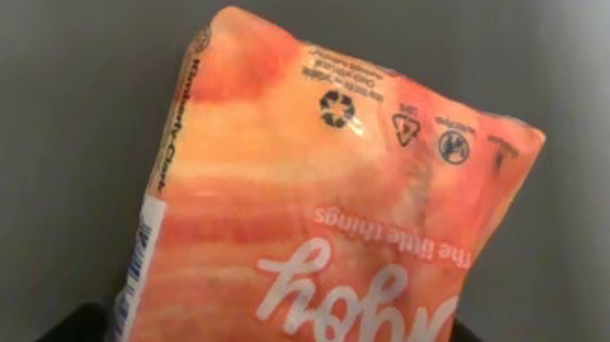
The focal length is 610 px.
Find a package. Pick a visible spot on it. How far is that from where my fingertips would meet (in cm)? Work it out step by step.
Where the fingertips would meet: at (245, 337), depth ≈ 9.5 cm
Package: at (335, 181), depth ≈ 7.9 cm
Ahead = object depth - fingertip depth = 7.9 - 9.5 = -1.6 cm
Right of the fingertips ≈ 1.2 cm
Down from the fingertips ≈ -2.6 cm
Total distance = √(ahead² + right² + down²) = √((-1.6)² + 1.2² + (-2.6)²) = 3.3 cm
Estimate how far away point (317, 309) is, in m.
0.079
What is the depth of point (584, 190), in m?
0.115
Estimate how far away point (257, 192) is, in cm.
7.8
